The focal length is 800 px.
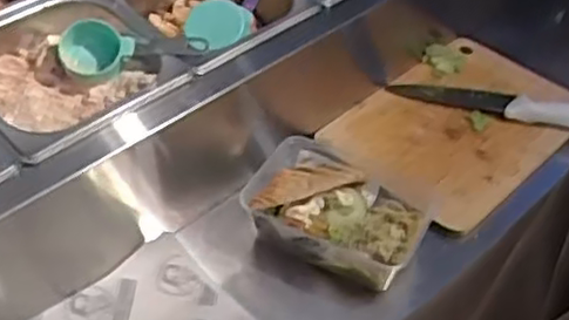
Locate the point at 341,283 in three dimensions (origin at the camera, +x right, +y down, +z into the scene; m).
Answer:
(0.054, 0.116, 0.760)

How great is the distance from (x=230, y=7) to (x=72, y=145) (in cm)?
25.5

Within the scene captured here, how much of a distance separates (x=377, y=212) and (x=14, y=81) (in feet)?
1.202

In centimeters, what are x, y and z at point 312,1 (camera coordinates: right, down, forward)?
(2.9, -16.3, 82.3)

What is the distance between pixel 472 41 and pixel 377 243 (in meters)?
0.419

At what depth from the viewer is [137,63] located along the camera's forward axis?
73.7 centimetres

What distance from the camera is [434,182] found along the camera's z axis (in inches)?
32.91

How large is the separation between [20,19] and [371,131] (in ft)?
1.268

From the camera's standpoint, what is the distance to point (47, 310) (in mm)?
695

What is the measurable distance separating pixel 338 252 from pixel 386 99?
0.911 ft

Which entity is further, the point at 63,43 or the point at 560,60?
the point at 560,60

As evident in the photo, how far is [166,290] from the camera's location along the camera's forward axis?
731 millimetres

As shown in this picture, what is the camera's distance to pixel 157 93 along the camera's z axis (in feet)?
2.327

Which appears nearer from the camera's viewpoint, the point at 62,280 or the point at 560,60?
the point at 62,280

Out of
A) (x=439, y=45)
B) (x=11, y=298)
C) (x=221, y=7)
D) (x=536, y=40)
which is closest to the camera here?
(x=11, y=298)

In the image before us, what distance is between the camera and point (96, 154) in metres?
0.666

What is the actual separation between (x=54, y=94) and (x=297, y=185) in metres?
0.242

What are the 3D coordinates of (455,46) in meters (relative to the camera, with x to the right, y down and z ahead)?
(0.221, -0.147, 1.028)

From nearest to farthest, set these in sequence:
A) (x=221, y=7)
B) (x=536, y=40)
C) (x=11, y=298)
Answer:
1. (x=11, y=298)
2. (x=221, y=7)
3. (x=536, y=40)

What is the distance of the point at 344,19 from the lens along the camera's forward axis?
844 mm

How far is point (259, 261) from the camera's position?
2.531ft

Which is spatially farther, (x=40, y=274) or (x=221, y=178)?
(x=221, y=178)

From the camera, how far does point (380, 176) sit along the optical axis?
83.2 cm
